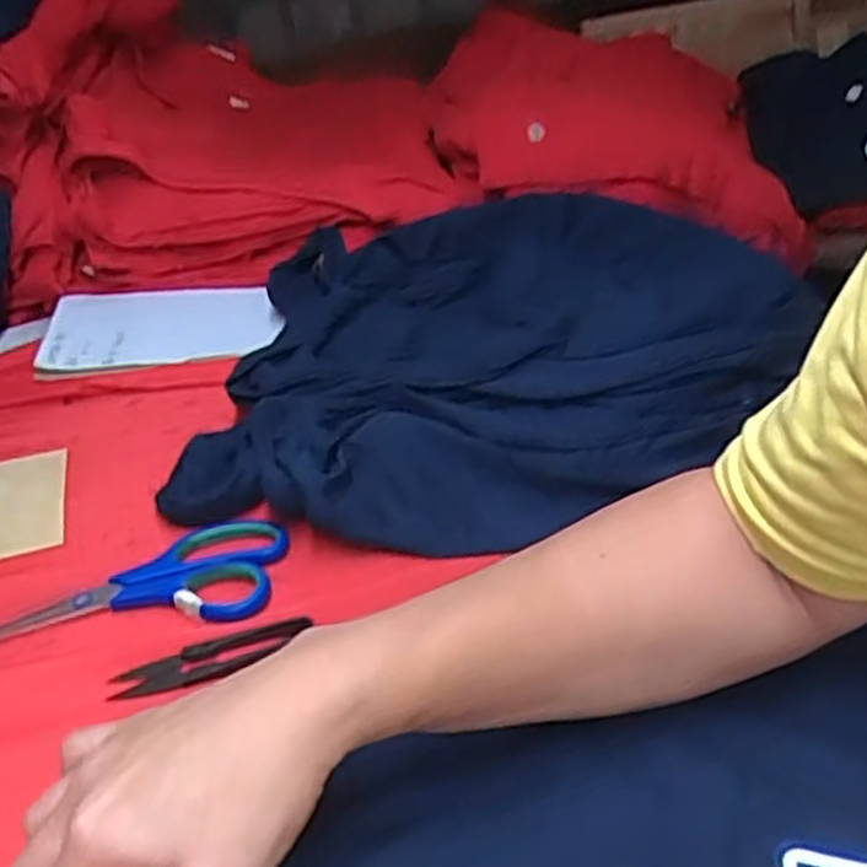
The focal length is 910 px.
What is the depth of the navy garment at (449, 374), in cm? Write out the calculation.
Endpoints: (192, 441), (814, 336)
Real span ≈ 44.4 cm
Span in the image = √((814 - 192)² + (441 - 336)²) = 631 px
Depth = focal length × real span / span in the image = 910 × 44.4 / 631 = 64.0 cm
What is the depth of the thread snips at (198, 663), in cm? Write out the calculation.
Endpoints: (109, 682), (313, 624)
Real span ≈ 10.5 cm
Span in the image = √((313 - 109)² + (682 - 624)²) = 212 px
Depth = focal length × real span / span in the image = 910 × 10.5 / 212 = 45.1 cm
